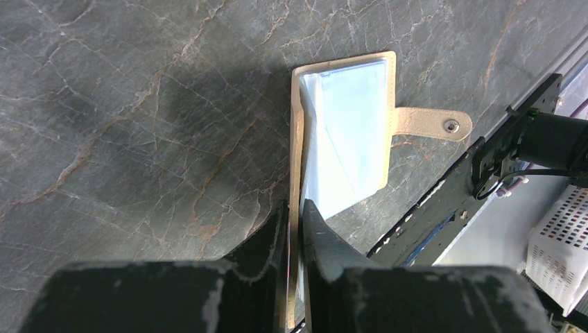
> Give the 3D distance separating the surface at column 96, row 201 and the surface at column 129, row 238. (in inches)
~1.0 in
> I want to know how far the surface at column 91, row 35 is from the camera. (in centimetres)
~10.7 cm
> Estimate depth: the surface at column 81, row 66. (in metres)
~0.108 m
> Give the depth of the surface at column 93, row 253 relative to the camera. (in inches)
~5.2 in
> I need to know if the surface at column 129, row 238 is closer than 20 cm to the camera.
yes
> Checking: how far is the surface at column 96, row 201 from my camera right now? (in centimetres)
~12.6 cm
